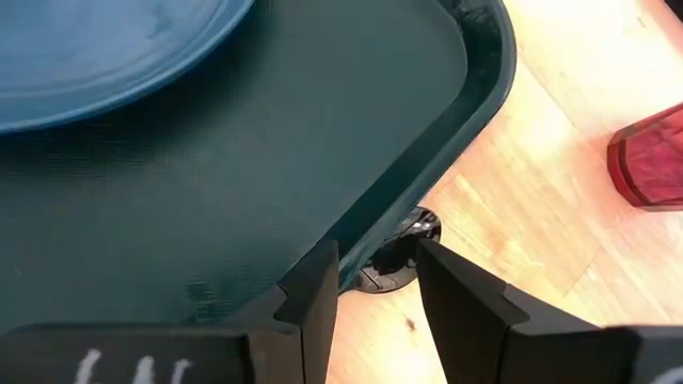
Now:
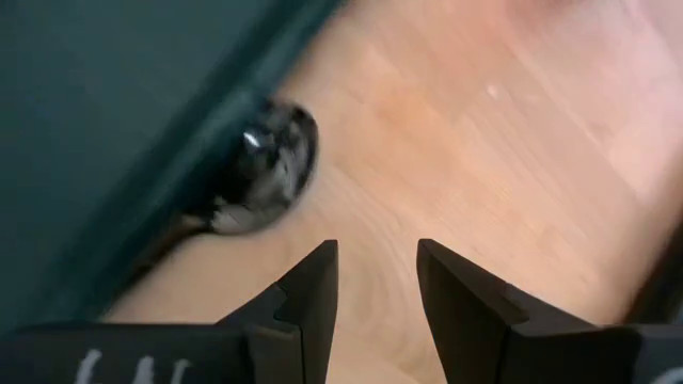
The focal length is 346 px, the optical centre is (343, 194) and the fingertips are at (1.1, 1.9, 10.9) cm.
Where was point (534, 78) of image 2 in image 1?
[619, 264]
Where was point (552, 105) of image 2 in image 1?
[634, 287]
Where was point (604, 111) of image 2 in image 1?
[675, 297]
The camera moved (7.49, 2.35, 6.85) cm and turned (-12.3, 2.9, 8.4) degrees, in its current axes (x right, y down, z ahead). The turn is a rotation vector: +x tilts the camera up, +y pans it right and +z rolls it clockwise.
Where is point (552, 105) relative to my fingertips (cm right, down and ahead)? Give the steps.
Same point in image 1: (634, 287)
Lens distortion: small
With the camera's turn undone = (634, 287) rotated by (12.3, -2.9, -8.4) degrees = (604, 170)
Disparity in y = 170 - 105 = 65 px
Pixels from centre = 170 - 194 = -24 px
Depth = (focal length * move down - pixels from centre * move ahead) / disparity = (346 * 2.35 - (-24) * 6.85) / 65 = (813.1 - (-164.4)) / 65 = 977.5 / 65 = 15.0 cm
Right of the camera = (x - centre x) * depth / focal length = (552 - 343) * 15.0 / 346 = 9.1 cm
Down from the camera = (y - centre y) * depth / focal length = (105 - 194) * 15.0 / 346 = -3.9 cm
From the fingertips = (right, down, depth) - fingertips = (9.1, -3.9, 15.0) - (1.1, 1.9, 10.9) = (8.0, -5.8, 4.1) cm
Would closing now pinch that exact spot? no
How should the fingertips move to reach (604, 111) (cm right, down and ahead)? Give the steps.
Same point in image 1: (675, 297)
Lens distortion: small
With the camera's turn undone = (675, 297) rotated by (12.3, -2.9, -8.4) degrees = (641, 173)
Disparity in y = 173 - 111 = 62 px
Pixels from centre = 173 - 194 = -21 px
Depth = (focal length * move down - pixels from centre * move ahead) / disparity = (346 * 2.35 - (-21) * 6.85) / 62 = (813.1 - (-143.85)) / 62 = 956.95 / 62 = 15.4 cm
Right of the camera: about 11.8 cm
Down from the camera: about -3.7 cm
From the fingertips = (right, down, depth) - fingertips = (11.8, -3.7, 15.4) - (1.1, 1.9, 10.9) = (10.7, -5.6, 4.5) cm
Would closing now pinch that exact spot? no
